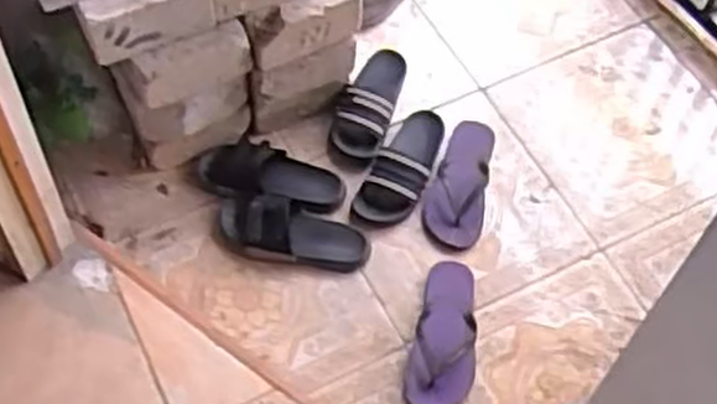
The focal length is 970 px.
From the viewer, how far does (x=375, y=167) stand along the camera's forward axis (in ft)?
5.73

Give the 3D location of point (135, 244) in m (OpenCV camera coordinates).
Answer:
(-0.392, 0.075, 1.691)

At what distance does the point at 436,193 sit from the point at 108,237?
0.59 m

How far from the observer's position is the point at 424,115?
5.948ft

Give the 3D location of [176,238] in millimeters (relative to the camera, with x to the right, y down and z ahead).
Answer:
(-320, 64, 1694)

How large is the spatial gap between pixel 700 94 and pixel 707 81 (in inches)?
1.30

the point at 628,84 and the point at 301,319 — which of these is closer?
the point at 301,319

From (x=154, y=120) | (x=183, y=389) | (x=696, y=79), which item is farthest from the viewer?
(x=696, y=79)

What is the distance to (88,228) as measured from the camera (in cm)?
165.6

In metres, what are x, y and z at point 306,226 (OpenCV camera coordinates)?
(-0.091, 0.042, 1.695)

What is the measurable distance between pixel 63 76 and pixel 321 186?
1.625 feet

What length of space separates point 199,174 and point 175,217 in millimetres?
96

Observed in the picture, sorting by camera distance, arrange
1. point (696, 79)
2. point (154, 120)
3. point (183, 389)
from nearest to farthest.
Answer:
point (183, 389) → point (154, 120) → point (696, 79)

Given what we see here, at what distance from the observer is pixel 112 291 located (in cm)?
155.0

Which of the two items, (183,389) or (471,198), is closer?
(183,389)

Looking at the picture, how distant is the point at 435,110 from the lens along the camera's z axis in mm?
1831

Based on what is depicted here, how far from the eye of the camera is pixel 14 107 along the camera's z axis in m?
1.28

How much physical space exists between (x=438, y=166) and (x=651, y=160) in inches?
16.99

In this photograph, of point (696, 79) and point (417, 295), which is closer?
point (417, 295)

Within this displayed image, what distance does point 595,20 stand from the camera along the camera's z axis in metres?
1.97

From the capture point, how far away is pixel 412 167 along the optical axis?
1735 mm

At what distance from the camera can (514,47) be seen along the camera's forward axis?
76.37 inches

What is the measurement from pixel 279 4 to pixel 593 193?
673mm
